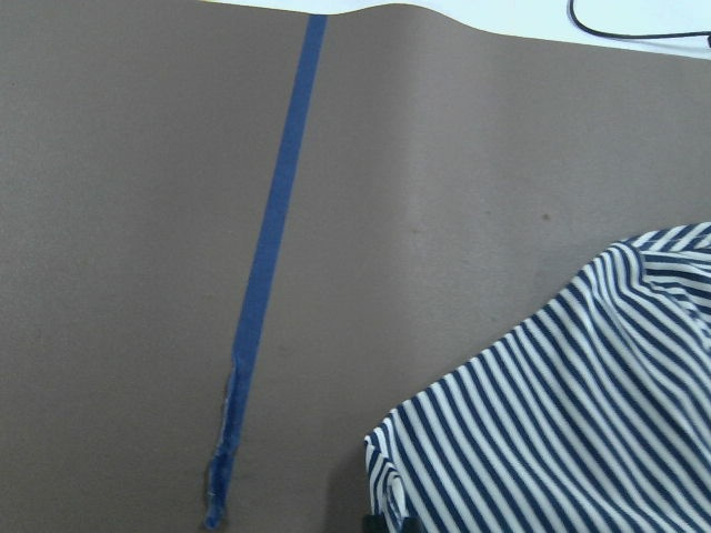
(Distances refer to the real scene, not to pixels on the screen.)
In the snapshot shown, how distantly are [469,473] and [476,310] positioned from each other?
0.212 ft

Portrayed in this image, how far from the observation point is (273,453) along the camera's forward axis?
187 millimetres

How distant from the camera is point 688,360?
19.5cm

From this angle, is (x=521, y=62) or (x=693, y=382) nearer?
(x=693, y=382)

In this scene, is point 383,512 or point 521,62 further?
point 521,62

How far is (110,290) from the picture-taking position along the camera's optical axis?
212mm

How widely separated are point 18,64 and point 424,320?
244 millimetres

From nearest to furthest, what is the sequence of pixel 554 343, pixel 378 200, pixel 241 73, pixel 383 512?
pixel 383 512 < pixel 554 343 < pixel 378 200 < pixel 241 73

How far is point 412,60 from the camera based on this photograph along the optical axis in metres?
0.276

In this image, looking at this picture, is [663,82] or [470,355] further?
[663,82]

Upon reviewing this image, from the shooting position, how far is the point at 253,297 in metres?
0.213

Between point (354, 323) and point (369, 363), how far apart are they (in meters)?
0.017

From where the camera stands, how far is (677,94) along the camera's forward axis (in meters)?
0.273

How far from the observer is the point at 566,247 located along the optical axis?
230 mm

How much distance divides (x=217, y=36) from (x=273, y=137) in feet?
0.253

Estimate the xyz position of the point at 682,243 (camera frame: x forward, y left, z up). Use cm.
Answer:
(22.9, -14.5, 1.1)

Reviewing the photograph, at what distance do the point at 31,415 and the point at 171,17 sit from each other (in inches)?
8.48

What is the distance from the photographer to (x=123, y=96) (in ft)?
0.846

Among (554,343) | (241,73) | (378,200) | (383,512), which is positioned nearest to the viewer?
(383,512)

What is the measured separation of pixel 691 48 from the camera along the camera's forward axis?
44.5 cm

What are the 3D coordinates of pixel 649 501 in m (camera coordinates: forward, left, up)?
(0.179, -0.102, -0.081)

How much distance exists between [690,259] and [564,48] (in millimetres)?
137

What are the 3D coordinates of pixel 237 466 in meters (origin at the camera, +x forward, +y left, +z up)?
(0.184, 0.042, -0.070)
